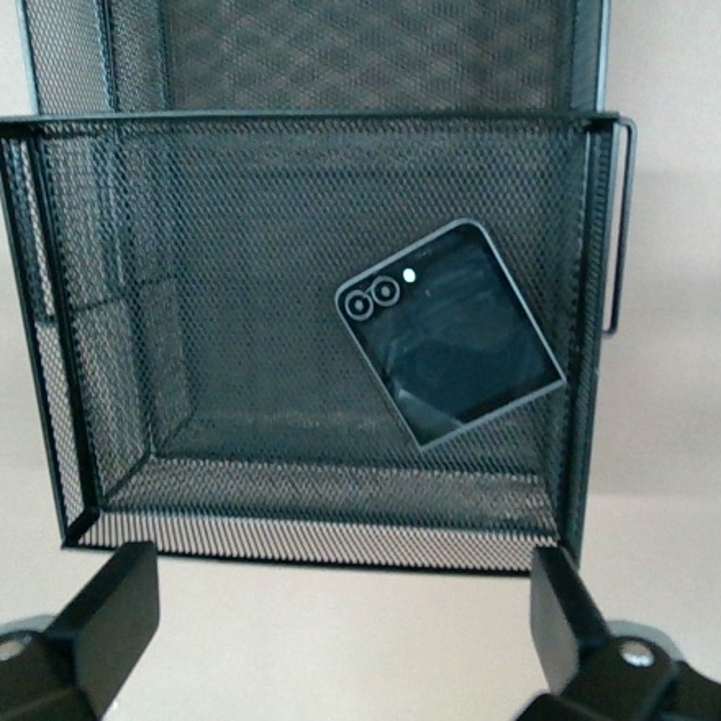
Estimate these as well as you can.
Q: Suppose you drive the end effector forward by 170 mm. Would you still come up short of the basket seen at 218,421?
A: Yes.
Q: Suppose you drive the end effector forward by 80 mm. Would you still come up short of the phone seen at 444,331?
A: Yes.
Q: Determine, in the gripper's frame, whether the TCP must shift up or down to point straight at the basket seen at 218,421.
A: down
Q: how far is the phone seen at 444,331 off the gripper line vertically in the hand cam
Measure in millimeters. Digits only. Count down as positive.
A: -46
